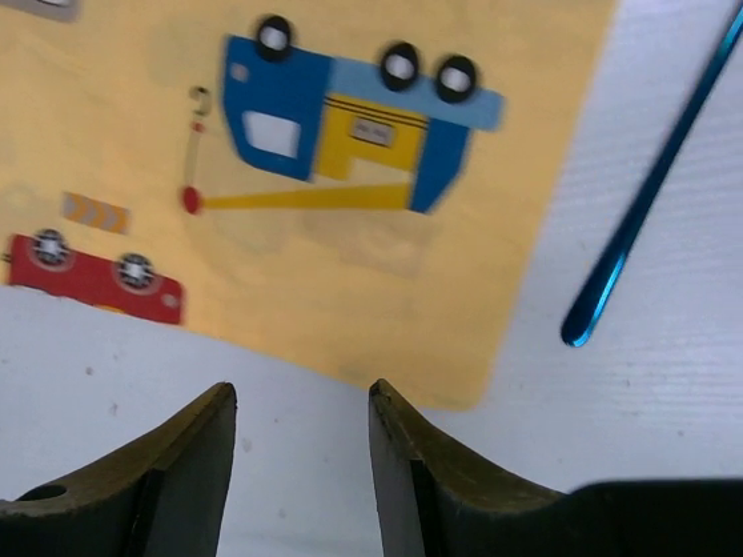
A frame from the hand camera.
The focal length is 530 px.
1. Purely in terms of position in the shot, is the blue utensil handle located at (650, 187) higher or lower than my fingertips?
higher
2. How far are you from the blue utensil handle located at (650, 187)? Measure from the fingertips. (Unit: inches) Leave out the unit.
5.9
